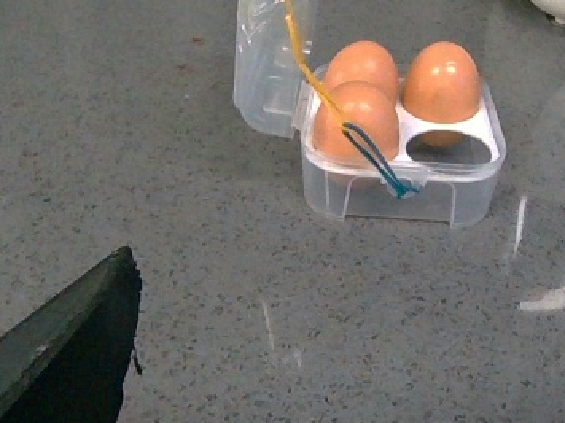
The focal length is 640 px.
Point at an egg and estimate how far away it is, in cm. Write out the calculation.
Location: (365, 61)
Edge pixels: (331, 61), (399, 76)
Span in the image = √((399 − 331)² + (76 − 61)²) = 70 px
Actual span ≈ 3.7 cm
Distance = focal length × actual span / span in the image = 640 × 3.7 / 70 = 33.8 cm
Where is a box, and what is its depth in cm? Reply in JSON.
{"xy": [454, 177], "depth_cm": 29.1}
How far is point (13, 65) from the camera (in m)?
0.43
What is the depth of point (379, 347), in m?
0.25
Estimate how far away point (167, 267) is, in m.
0.28
